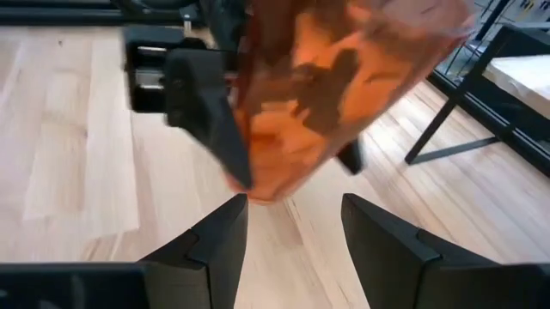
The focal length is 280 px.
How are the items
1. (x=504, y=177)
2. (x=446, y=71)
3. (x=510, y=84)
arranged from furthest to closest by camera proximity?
1. (x=446, y=71)
2. (x=504, y=177)
3. (x=510, y=84)

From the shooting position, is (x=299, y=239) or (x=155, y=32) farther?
(x=299, y=239)

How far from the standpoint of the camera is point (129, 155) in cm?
30.0

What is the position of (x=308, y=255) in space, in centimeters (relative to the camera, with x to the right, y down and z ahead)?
(3.3, 9.1, 25.6)

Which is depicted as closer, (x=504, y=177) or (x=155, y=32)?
(x=155, y=32)

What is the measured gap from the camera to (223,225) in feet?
0.252

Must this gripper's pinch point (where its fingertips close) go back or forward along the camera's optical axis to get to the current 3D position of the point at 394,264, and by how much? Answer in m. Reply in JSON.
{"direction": "back", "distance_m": 0.038}

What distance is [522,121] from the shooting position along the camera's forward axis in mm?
422

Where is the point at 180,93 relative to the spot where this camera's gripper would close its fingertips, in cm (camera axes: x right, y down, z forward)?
(-6.4, -5.5, 5.1)

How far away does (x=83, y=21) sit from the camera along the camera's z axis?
461 mm

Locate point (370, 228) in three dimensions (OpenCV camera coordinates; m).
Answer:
(0.029, 0.021, 0.082)

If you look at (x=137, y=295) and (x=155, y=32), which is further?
(x=155, y=32)

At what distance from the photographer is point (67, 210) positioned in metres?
0.247

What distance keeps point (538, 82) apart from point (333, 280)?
25.1 cm

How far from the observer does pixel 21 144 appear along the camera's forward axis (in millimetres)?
287

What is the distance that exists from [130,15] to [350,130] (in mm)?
519

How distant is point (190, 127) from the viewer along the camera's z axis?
169mm

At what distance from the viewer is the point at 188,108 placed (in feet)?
0.528

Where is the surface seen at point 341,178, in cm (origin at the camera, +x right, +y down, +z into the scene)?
(8.1, 2.6, 32.8)

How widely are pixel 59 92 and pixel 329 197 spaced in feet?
1.174

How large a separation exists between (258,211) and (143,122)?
0.594ft

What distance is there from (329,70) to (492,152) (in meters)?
0.441

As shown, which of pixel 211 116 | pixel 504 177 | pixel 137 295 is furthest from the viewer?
pixel 504 177

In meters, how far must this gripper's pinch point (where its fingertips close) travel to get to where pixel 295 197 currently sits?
0.191

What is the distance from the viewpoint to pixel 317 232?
10.76 inches

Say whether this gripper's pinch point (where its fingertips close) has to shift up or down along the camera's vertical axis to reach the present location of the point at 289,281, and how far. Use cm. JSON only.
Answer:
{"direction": "down", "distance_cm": 8.7}

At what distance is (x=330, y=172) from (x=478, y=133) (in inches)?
11.17
